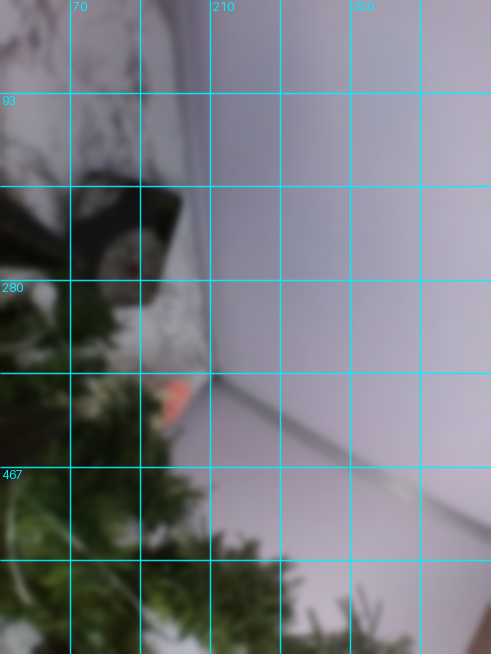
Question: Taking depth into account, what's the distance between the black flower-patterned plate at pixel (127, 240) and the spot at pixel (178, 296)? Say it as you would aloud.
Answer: One hundred ninety-five millimetres.

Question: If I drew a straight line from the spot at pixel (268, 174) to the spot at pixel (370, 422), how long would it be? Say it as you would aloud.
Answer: Five hundred thirty-eight millimetres.

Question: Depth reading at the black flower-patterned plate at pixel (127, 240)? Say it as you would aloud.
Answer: Four hundred ninety-five millimetres.

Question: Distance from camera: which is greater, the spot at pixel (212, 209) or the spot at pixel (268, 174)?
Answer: The spot at pixel (212, 209).

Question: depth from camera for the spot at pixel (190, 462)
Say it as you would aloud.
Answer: Eight hundred thirty-five millimetres.

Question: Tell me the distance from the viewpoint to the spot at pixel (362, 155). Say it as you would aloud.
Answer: Three hundred eighty-five millimetres.

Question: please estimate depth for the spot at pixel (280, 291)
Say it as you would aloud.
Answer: Six hundred thirty-seven millimetres.

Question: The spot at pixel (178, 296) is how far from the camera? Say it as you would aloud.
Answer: Six hundred seventy millimetres.

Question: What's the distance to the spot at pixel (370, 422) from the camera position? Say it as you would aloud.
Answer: Six hundred ninety-three millimetres.

